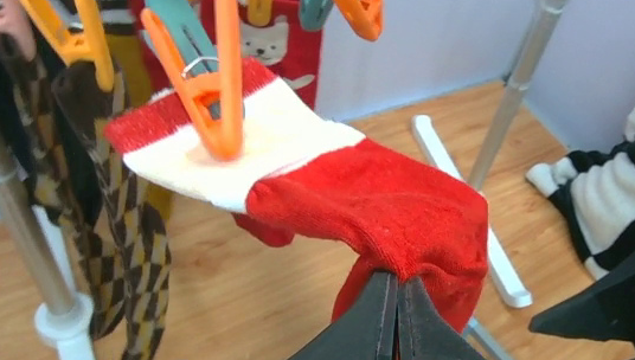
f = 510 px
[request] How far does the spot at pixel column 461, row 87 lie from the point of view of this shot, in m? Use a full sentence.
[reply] The spot at pixel column 461, row 87 has a depth from the camera of 1.00 meters.
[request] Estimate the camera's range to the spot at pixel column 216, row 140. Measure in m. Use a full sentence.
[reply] The spot at pixel column 216, row 140 has a depth from the camera of 0.18 meters.
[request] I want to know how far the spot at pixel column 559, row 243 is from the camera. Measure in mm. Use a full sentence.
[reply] The camera is separated from the spot at pixel column 559, row 243 by 761 millimeters.
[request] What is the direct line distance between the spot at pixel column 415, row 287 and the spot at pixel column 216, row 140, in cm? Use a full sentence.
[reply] Going straight from the spot at pixel column 415, row 287 to the spot at pixel column 216, row 140 covers 9 centimeters.
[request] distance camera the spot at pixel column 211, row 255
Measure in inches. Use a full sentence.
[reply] The depth of the spot at pixel column 211, row 255 is 27 inches.
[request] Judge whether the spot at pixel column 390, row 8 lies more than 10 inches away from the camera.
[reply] yes
